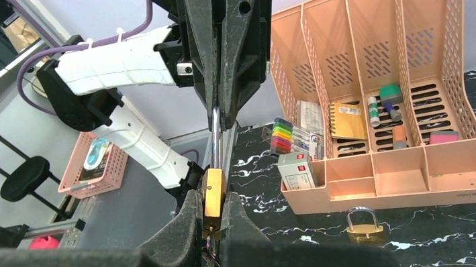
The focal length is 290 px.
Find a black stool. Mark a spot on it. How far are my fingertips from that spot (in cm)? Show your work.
Where the fingertips would meet: pixel (216, 198), depth: about 14.9 cm
Black stool: pixel (23, 181), depth: about 171.9 cm
Ahead = object depth - fingertip depth = 171.9 - 14.9 = 157.0 cm
Right of the fingertips: about -123.9 cm
Down from the fingertips: about 8.7 cm
Straight-line distance = sqrt(ahead^2 + right^2 + down^2) = sqrt(157.0^2 + (-123.9)^2 + 8.7^2) = 200.2 cm
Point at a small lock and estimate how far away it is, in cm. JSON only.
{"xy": [366, 233], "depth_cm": 47.6}
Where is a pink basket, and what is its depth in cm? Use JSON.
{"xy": [106, 184], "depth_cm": 93.1}
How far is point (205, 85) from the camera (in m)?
0.190
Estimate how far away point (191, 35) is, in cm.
21.3
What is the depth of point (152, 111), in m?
0.918
